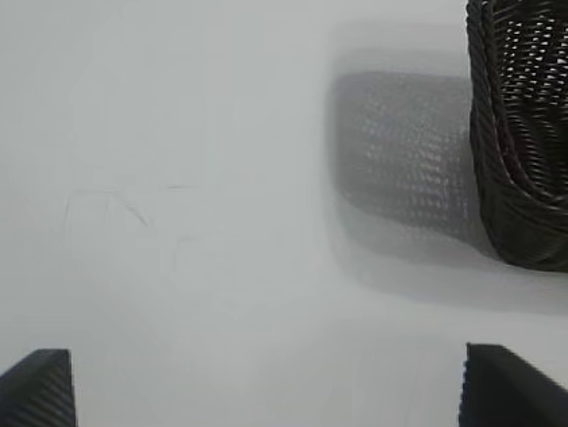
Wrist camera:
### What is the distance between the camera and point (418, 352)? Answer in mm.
about 394 millimeters

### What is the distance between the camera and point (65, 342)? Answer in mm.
about 379 millimeters

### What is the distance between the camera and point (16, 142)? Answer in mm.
about 472 millimeters

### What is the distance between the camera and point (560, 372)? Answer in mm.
about 393 millimeters

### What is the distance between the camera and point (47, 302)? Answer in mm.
about 395 millimeters

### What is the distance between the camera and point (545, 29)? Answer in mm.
about 473 millimeters

